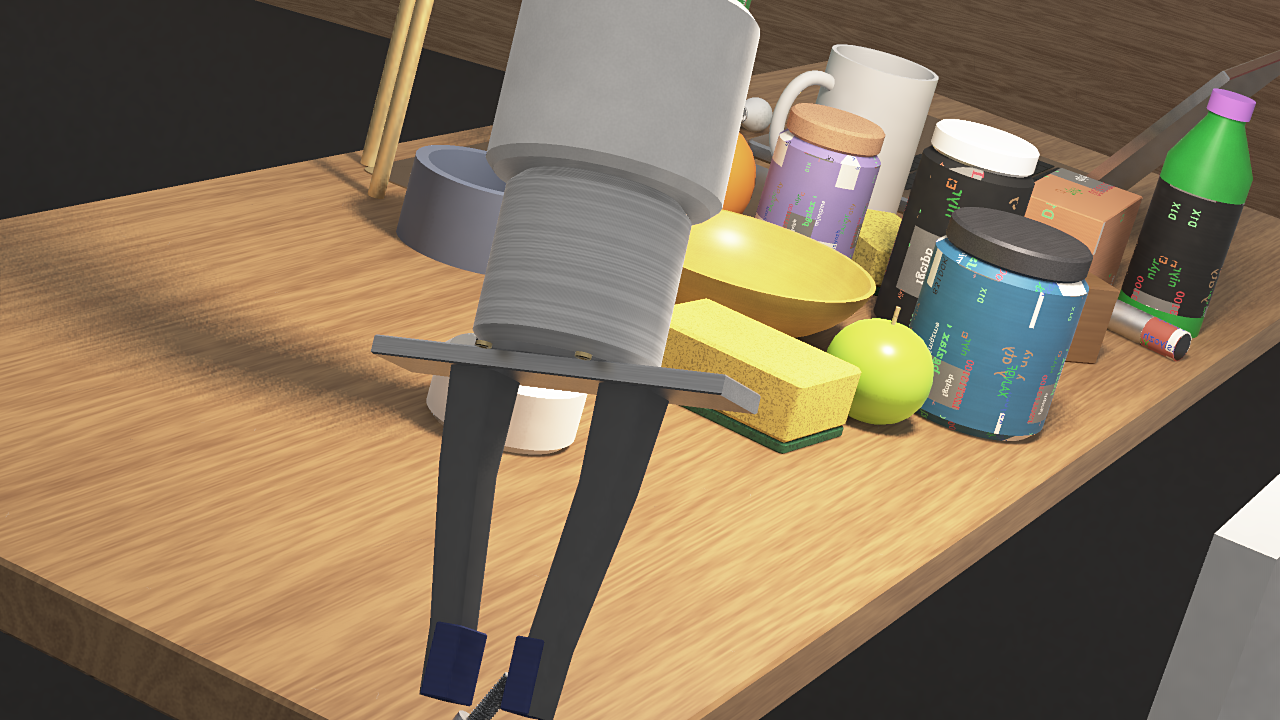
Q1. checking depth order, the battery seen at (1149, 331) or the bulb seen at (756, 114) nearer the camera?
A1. the battery

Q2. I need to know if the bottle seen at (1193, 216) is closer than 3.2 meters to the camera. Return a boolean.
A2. true

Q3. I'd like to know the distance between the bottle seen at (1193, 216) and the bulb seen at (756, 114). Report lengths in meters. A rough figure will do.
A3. 0.4 meters

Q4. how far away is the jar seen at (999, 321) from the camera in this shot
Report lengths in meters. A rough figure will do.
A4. 1.5 meters

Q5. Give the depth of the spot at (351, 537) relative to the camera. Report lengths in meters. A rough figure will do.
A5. 1.2 meters

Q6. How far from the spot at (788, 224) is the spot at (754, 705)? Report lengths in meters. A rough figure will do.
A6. 0.6 meters

